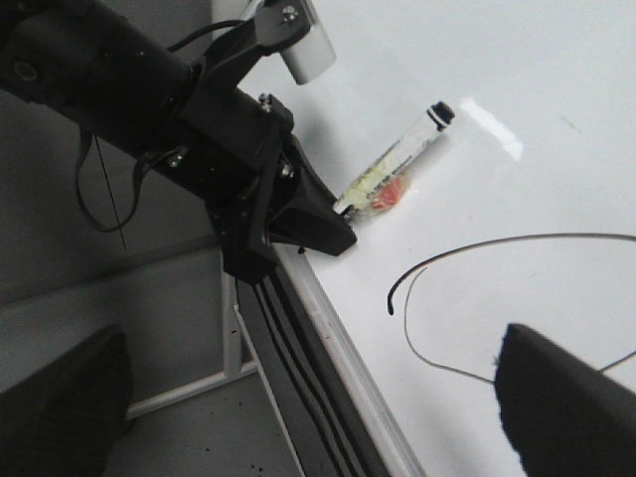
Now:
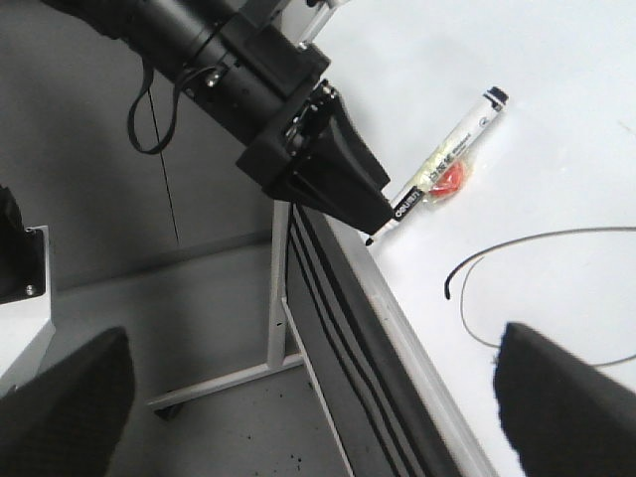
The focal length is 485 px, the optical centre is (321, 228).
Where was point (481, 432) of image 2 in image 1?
[426, 459]
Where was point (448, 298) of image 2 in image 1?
[391, 312]
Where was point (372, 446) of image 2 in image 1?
[325, 462]
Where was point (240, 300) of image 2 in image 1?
[196, 307]
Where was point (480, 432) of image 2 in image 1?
[425, 459]
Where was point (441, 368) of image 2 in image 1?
[385, 389]
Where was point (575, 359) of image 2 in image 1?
on the gripper
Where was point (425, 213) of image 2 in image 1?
[366, 222]
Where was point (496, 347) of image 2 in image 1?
[440, 366]
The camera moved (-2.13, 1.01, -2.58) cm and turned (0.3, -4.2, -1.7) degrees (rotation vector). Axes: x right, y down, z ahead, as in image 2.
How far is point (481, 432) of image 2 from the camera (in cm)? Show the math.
In image 1: (426, 459)
Lens distortion: small
With the camera's turn undone = (426, 459) rotated by (-0.3, 4.2, 1.7) degrees = (457, 470)
Shift in y = 470 − 432 = 38 px
Pixels from centre = 470 − 228 = 242 px
Depth = (focal length × move down − pixels from centre × move ahead) ÷ shift = (485 × 1.01 − 242 × (-2.58)) ÷ 38 = (489.85 − (-624.36)) ÷ 38 = 1114.21 ÷ 38 = 29.3 cm
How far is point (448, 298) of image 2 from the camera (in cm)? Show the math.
In image 1: (391, 312)
Lens distortion: small
With the camera's turn undone = (391, 312) rotated by (-0.3, 4.2, 1.7) degrees = (425, 318)
Shift in x = 425 − 448 = -23 px
Pixels from centre = 425 − 321 = 104 px
Depth = (focal length × move right − pixels from centre × move ahead) ÷ shift = (485 × (-2.13) − 104 × (-2.58)) ÷ (-23) = (-1033.05 − (-268.32)) ÷ (-23) = -764.73 ÷ (-23) = 33.2 cm
